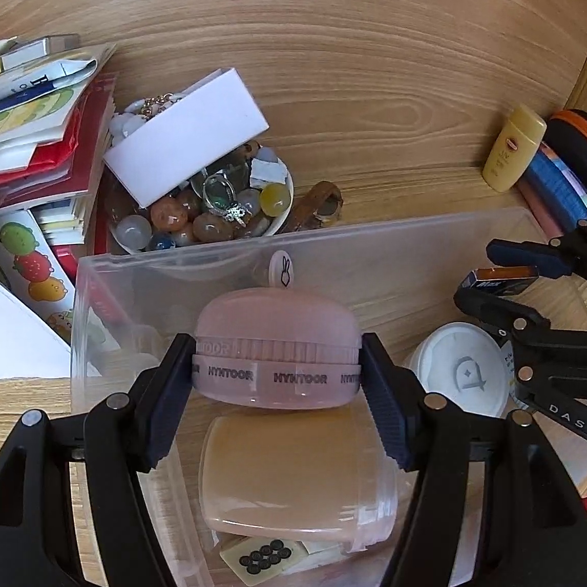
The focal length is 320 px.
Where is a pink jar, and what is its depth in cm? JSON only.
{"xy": [277, 343], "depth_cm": 8.8}
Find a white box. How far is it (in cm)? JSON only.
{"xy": [185, 133], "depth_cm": 12.5}
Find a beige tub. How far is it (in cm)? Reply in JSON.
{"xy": [292, 477], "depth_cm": 8.6}
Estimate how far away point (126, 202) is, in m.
0.144
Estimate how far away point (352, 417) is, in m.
0.100
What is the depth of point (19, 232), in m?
0.091
